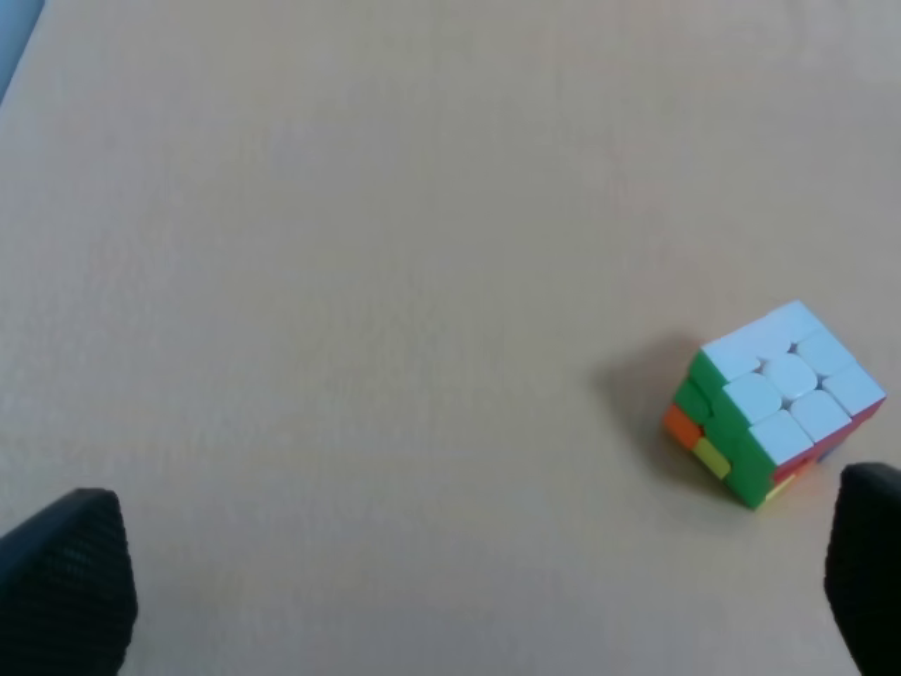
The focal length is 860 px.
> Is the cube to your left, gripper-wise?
no
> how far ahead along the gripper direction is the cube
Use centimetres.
20.0
